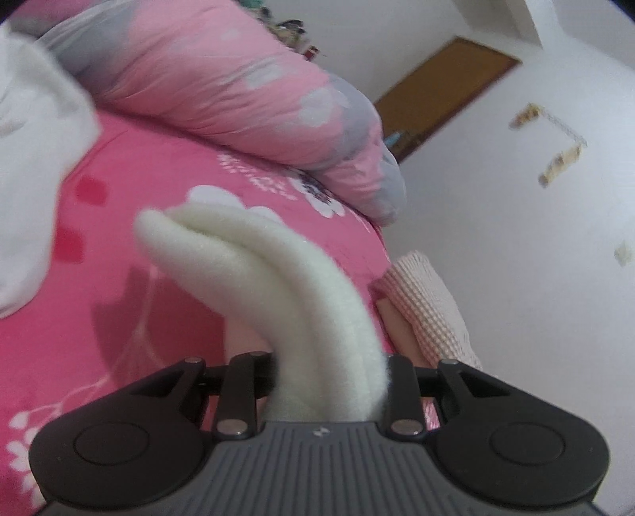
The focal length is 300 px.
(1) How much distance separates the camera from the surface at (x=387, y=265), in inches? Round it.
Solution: Maybe 34 in.
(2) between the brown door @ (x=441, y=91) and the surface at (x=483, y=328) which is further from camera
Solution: The brown door @ (x=441, y=91) lies farther out.
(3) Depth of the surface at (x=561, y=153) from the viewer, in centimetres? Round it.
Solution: Around 116 cm.
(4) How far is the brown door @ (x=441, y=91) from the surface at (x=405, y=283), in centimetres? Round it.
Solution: roughly 206 cm
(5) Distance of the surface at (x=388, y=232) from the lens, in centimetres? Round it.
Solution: 194 cm, roughly.
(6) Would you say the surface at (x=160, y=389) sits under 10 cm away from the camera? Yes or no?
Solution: yes
